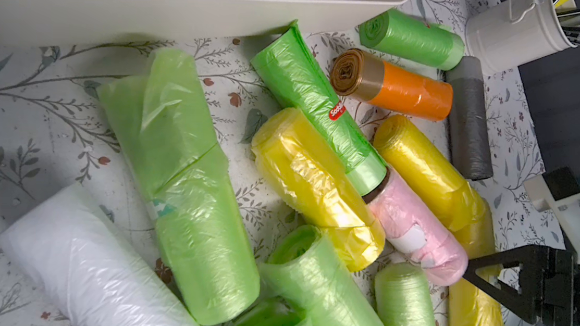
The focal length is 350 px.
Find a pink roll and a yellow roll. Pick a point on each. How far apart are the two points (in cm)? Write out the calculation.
Pink roll: pixel (419, 236), depth ≈ 32.2 cm
Yellow roll: pixel (300, 167), depth ≈ 25.3 cm
Offset in the image plane ≈ 12.5 cm
Depth offset = 32.2 − 25.3 = 6.9 cm
Total distance = √(offset in the image plane² + depth offset²) = √(12.5² + 6.9²) = 14.3 cm
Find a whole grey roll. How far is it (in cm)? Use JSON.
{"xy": [467, 117], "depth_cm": 42.9}
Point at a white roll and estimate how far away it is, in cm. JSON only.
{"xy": [64, 242], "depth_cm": 16.7}
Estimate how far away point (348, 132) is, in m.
0.293
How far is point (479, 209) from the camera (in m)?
0.381
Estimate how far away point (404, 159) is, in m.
0.342
